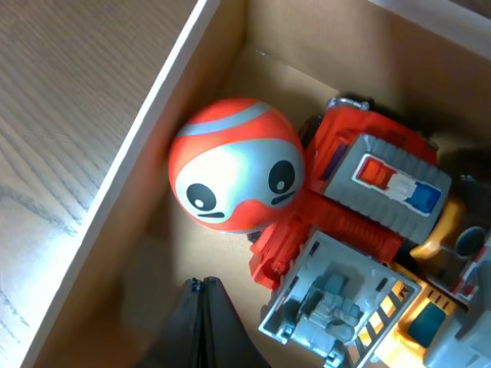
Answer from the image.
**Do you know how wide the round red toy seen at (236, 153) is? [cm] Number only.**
5.1

